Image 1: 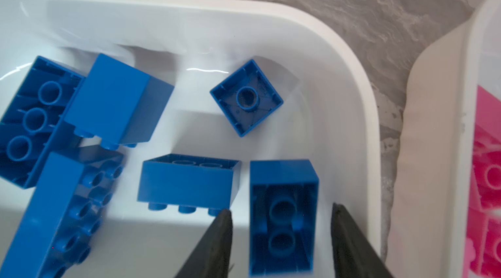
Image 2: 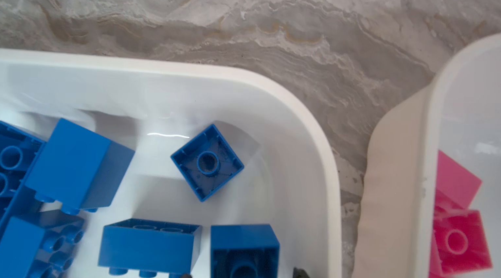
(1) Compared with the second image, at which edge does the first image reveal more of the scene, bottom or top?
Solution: bottom
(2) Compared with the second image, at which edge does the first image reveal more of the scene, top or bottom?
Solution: bottom
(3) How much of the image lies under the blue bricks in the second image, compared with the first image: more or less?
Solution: less
